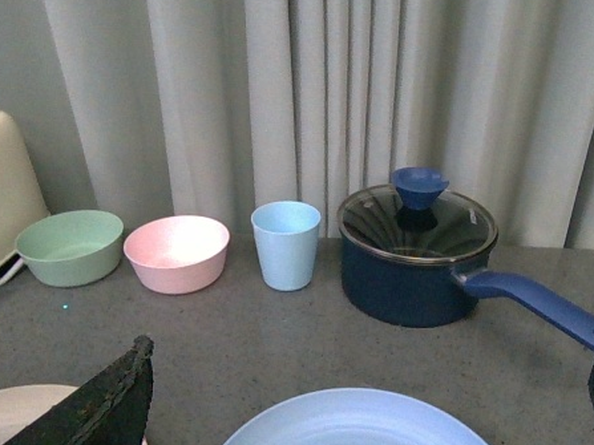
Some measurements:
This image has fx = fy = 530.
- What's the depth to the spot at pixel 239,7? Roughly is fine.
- 585 millimeters, roughly.
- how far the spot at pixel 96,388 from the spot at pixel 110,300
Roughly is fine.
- Best guess: 531 millimeters.
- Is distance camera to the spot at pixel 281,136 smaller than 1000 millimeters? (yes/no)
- Yes
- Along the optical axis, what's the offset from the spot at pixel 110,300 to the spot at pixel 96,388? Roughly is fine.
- Estimated -499 millimeters.
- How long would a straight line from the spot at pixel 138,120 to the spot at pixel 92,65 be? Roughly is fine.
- It comes to 85 millimeters.
